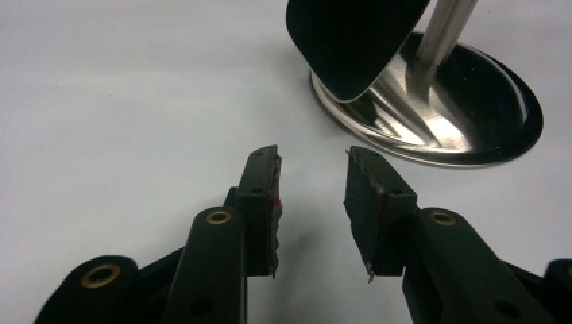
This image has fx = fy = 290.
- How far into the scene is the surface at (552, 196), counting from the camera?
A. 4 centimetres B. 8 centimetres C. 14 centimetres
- C
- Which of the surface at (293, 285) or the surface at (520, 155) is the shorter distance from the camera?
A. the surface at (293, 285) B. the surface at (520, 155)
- A
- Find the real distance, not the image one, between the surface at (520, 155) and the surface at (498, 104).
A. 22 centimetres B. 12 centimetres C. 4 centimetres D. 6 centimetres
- C
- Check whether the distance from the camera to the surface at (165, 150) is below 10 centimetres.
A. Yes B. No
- B
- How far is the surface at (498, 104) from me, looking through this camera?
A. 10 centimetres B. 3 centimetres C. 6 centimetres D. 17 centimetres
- D
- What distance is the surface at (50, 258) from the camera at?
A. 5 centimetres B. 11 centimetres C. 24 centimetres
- B
